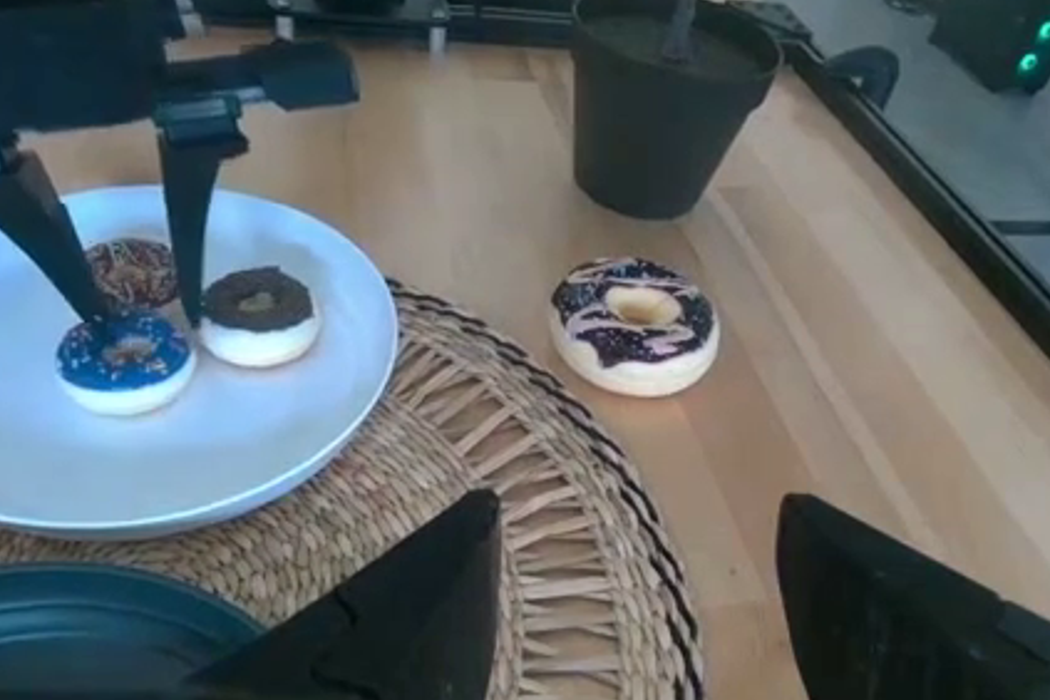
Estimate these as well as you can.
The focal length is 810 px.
[INFO] the brown drizzled donut at (256, 299) distance to camera: 34.2 cm
[INFO] breadth of the brown drizzled donut at (256, 299): 4.3 cm
